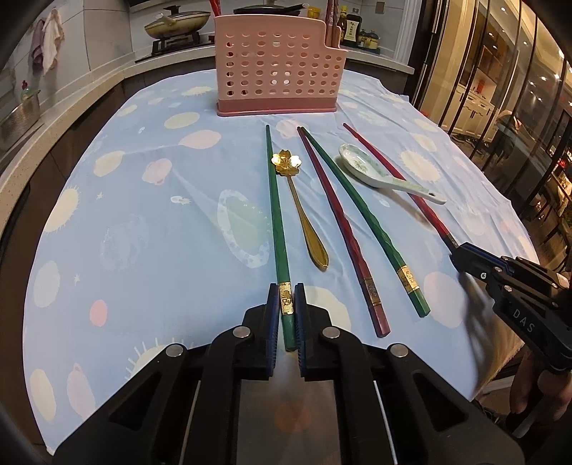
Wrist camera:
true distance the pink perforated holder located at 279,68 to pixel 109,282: 0.30 meters.
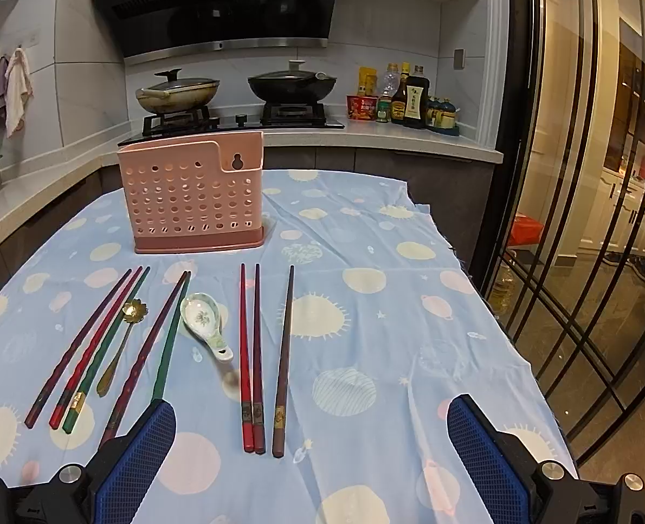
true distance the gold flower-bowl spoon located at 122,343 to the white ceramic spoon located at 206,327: 0.09 meters.
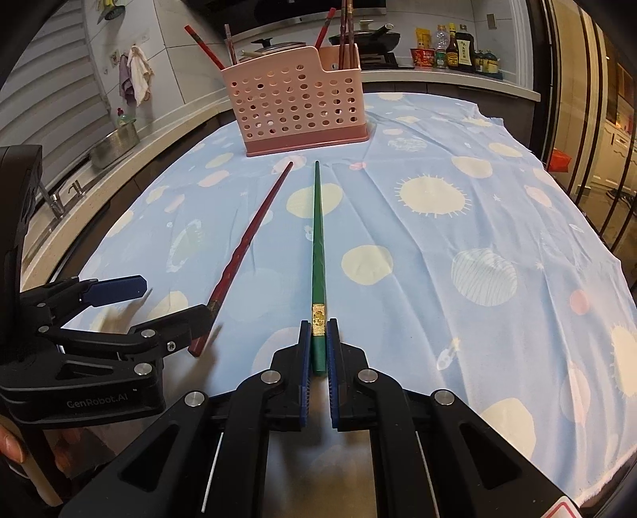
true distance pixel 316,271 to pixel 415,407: 0.10 meters.
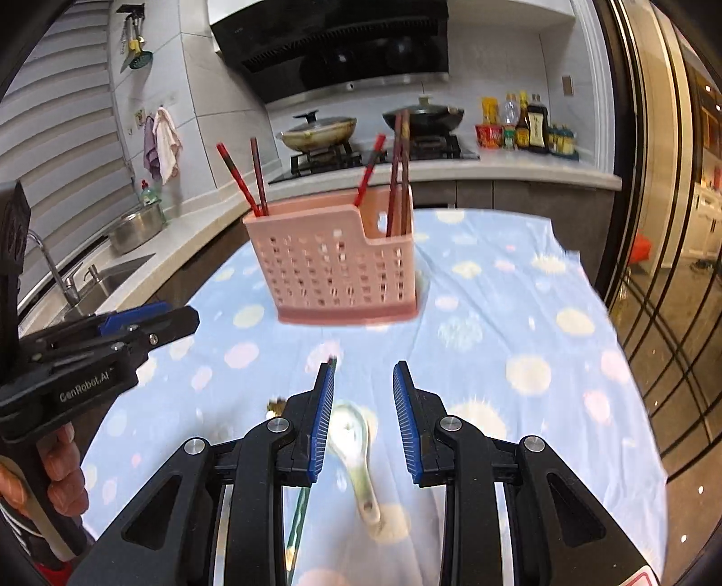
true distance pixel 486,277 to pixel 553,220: 0.66 meters.
